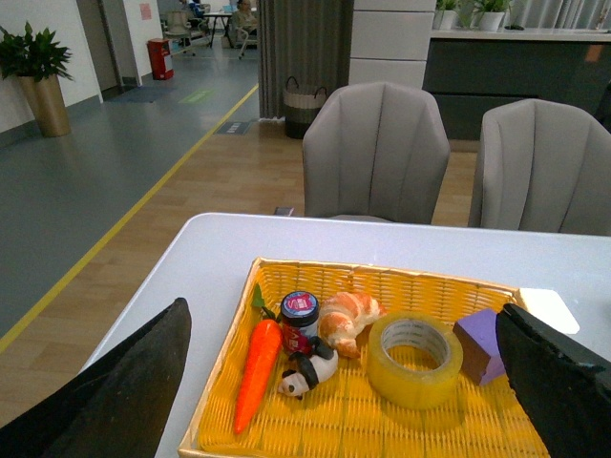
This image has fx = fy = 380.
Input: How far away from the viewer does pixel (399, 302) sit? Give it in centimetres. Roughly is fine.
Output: 55 centimetres
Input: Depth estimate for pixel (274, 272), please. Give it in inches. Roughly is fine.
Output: 22 inches
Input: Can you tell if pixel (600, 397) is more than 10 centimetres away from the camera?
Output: No
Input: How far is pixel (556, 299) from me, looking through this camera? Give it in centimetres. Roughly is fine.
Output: 58 centimetres
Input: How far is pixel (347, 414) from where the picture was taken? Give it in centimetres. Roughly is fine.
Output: 42 centimetres
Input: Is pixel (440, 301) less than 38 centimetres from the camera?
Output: No
